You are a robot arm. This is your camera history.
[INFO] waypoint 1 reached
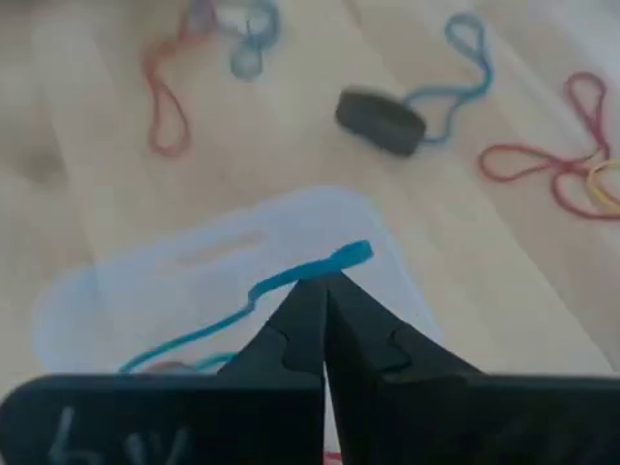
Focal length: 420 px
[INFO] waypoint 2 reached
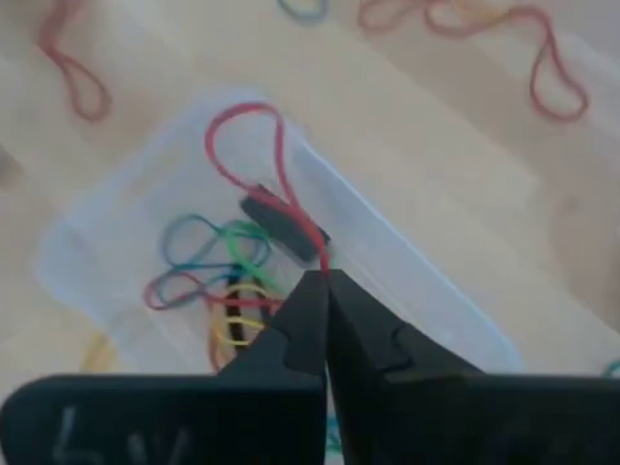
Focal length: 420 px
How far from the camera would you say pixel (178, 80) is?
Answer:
Roughly 30.1 centimeters
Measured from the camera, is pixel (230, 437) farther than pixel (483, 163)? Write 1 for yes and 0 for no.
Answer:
0
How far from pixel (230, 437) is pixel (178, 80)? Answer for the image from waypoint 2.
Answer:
Roughly 31.0 centimeters
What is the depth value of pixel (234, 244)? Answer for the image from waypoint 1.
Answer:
Roughly 24.4 centimeters
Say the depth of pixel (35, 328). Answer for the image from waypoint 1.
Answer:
Roughly 21.6 centimeters
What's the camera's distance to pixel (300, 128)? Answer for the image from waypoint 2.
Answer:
Roughly 28.7 centimeters
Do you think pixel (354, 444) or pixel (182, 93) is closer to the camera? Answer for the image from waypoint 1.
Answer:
Pixel (354, 444)
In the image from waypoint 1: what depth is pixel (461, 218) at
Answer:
Roughly 26.1 centimeters
